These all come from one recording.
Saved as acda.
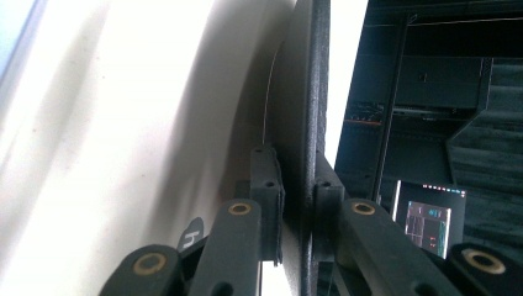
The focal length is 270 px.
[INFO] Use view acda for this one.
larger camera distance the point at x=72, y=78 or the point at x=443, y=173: The point at x=443, y=173.
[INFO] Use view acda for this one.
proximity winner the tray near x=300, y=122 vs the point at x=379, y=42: The tray near x=300, y=122.
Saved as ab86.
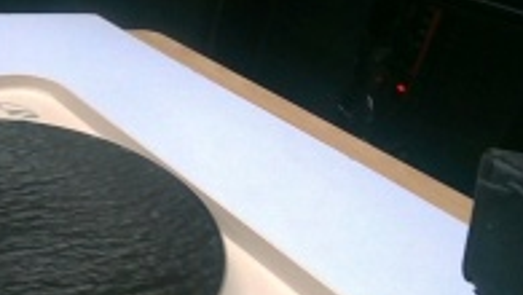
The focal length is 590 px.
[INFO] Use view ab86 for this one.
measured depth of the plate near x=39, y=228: 28.1 centimetres.
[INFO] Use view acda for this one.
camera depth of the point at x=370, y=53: 139.8 centimetres.
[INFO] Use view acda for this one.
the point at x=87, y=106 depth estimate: 7.2 centimetres.
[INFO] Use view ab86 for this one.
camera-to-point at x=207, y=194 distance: 36.3 centimetres.
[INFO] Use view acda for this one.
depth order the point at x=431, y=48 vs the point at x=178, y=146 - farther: The point at x=431, y=48.
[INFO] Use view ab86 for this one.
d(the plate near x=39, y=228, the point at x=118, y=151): 8.7 centimetres.
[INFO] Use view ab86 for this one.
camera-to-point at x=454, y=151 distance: 190.7 centimetres.
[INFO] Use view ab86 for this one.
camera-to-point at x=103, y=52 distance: 59.8 centimetres.
